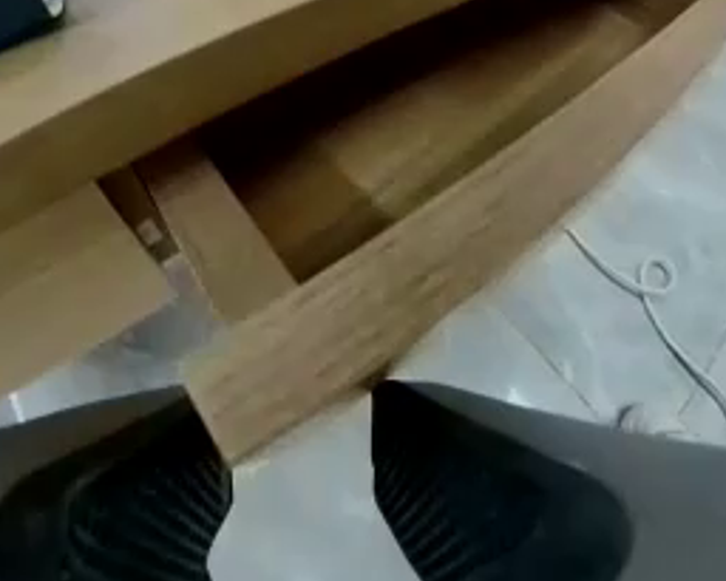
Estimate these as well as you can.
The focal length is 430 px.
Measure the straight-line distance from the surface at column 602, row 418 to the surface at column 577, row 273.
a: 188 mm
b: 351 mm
a
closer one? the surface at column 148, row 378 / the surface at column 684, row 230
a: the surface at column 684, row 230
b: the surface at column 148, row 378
b
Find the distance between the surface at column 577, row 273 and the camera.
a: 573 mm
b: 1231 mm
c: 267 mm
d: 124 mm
a
